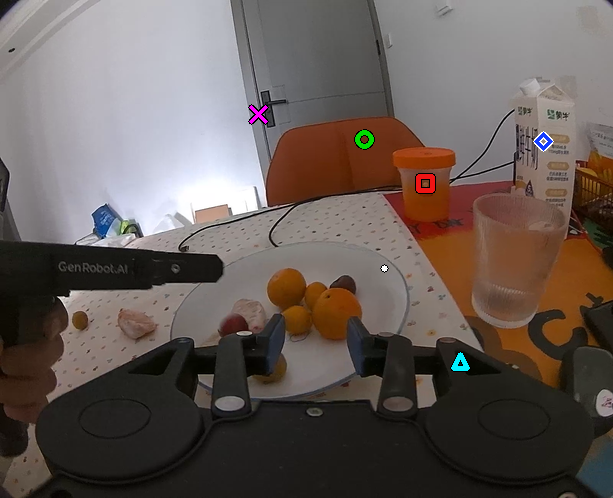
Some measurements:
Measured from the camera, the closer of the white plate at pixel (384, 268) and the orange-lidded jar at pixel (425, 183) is the white plate.
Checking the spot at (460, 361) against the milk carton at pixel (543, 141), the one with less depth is the spot at (460, 361).
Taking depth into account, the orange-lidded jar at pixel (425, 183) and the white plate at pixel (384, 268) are twenty-one centimetres apart.
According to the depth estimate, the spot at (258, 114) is one hundred fifty-five centimetres from the camera.
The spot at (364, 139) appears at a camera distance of seventy-seven centimetres.
